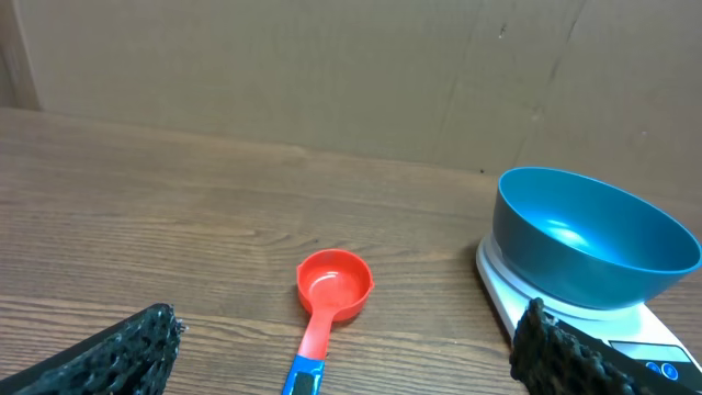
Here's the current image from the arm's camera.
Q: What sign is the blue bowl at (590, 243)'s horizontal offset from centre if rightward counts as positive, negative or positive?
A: Positive.
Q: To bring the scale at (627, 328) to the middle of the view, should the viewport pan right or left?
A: Right.
